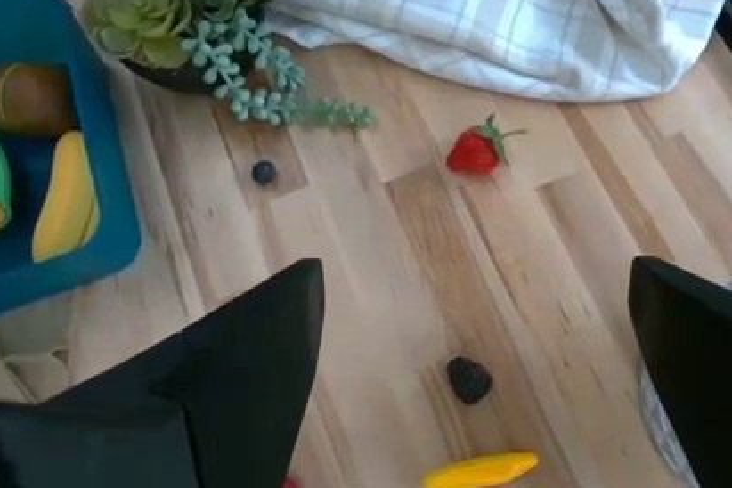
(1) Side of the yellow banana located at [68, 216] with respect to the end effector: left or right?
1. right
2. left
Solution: 2.
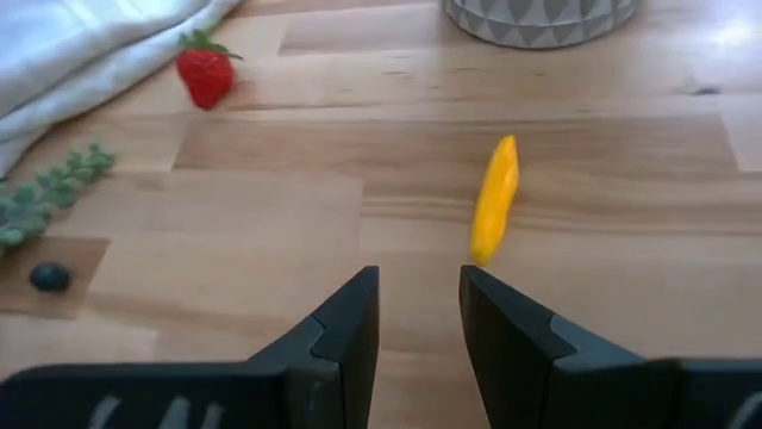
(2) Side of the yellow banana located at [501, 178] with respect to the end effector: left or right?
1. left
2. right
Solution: 2.
